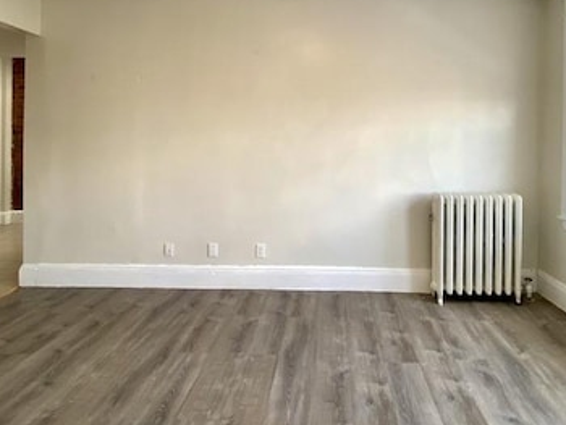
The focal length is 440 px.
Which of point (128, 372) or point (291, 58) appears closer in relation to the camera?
point (128, 372)

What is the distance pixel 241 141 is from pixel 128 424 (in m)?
2.29

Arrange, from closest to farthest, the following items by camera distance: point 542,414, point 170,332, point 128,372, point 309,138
point 542,414
point 128,372
point 170,332
point 309,138

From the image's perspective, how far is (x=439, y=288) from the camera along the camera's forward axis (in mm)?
3576

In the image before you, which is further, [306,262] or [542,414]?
[306,262]

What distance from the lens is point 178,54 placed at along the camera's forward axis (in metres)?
3.78

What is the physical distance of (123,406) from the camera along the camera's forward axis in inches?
93.7

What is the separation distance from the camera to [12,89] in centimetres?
731

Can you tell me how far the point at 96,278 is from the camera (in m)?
4.16

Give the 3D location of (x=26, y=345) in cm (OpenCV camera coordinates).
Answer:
(-159, 79, 309)

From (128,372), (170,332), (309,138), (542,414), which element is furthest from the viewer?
(309,138)

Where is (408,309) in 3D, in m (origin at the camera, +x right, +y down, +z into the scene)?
(1.00, 0.73, 3.50)

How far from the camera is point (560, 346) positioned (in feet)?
9.13

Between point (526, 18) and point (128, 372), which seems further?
point (526, 18)

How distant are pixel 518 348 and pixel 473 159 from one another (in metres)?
1.57

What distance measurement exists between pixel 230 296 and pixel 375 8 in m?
2.76

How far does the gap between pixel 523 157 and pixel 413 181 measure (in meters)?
0.98

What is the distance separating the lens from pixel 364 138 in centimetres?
373

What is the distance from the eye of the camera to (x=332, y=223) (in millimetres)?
3884

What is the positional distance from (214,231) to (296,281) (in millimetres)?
848

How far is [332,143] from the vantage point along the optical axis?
377 cm

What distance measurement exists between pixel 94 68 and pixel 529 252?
13.6 ft

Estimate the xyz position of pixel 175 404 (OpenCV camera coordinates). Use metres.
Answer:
(-0.51, 0.91, 2.37)
